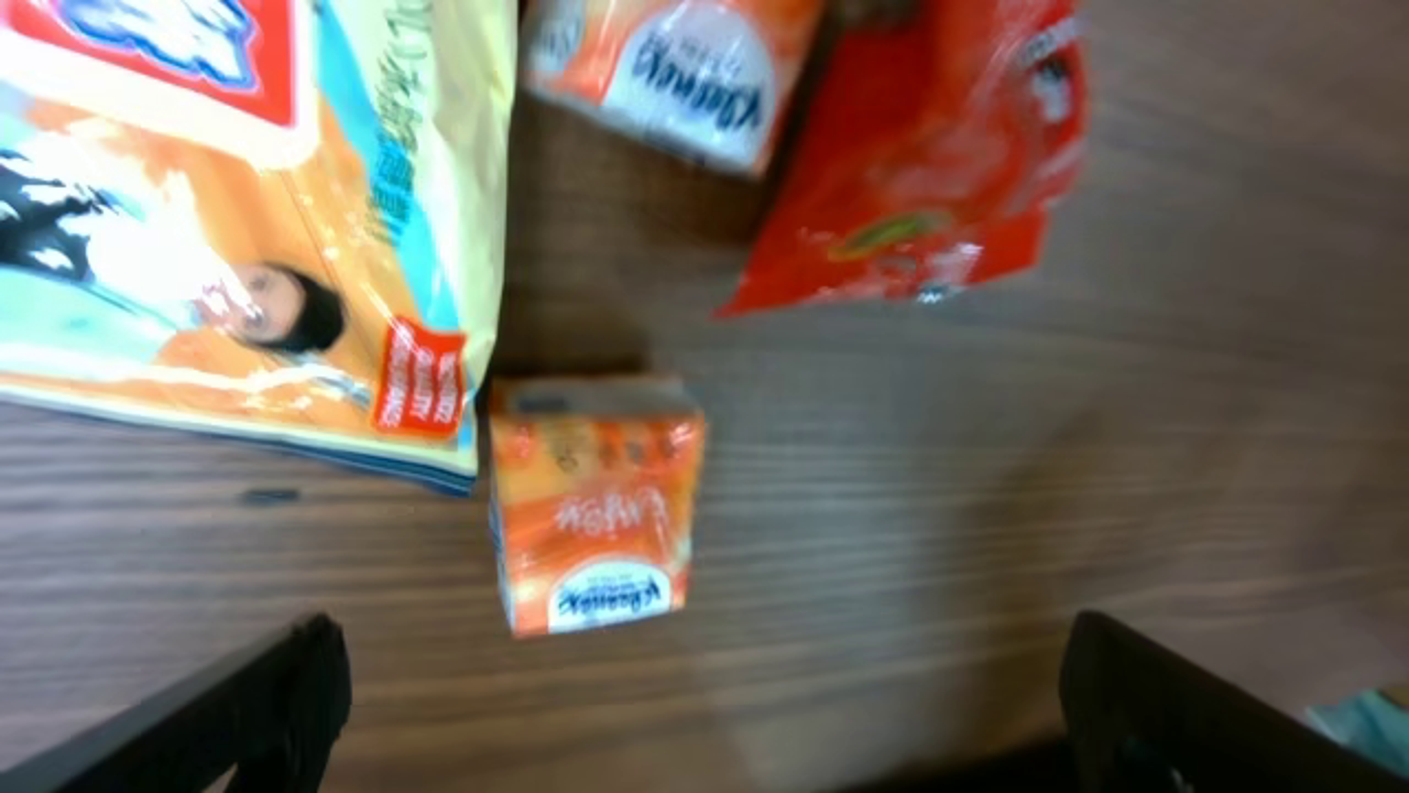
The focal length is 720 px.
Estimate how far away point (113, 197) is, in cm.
12.1
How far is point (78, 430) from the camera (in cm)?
15.8
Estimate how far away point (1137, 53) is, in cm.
21.0
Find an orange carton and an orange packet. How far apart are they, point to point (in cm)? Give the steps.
Orange carton: pixel (599, 439), depth ≈ 17.4 cm
Orange packet: pixel (676, 69), depth ≈ 13.4 cm
Difference in the image plane ≈ 7.5 cm
Depth difference = 17.4 - 13.4 = 4.0 cm
Total distance = √(difference in the image plane² + depth difference²) = √(7.5² + 4.0²) = 8.5 cm
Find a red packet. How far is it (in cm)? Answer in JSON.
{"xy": [936, 157], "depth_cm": 15.0}
